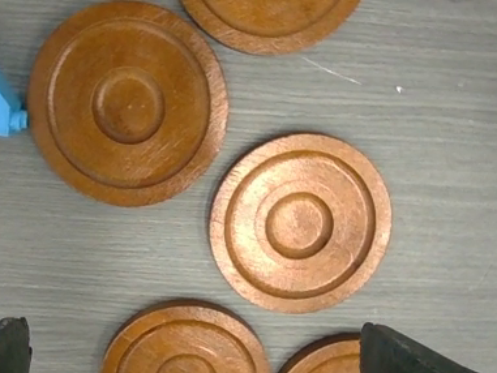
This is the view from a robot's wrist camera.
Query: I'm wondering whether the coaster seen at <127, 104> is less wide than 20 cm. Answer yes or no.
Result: Yes
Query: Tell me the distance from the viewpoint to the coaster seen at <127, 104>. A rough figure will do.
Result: 31 cm
